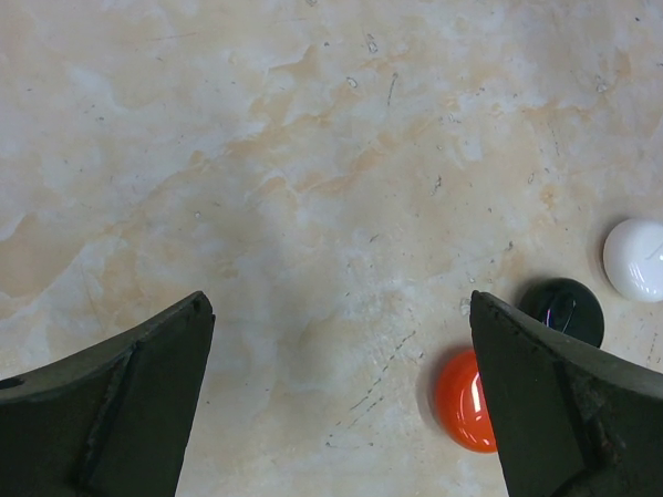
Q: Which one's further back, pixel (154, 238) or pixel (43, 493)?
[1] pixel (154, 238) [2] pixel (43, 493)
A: [1] pixel (154, 238)
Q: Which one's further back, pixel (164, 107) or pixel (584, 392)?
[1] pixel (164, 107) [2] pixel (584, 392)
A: [1] pixel (164, 107)
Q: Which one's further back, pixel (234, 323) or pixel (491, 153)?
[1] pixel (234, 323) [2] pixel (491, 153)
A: [2] pixel (491, 153)
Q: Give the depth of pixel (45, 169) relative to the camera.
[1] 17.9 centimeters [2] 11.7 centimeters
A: [1] 17.9 centimeters
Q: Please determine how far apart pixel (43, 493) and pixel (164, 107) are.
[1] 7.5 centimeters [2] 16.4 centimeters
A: [2] 16.4 centimeters
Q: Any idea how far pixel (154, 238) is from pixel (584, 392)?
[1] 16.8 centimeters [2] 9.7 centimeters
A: [1] 16.8 centimeters
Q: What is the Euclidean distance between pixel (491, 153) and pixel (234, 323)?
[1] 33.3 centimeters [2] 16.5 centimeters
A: [2] 16.5 centimeters
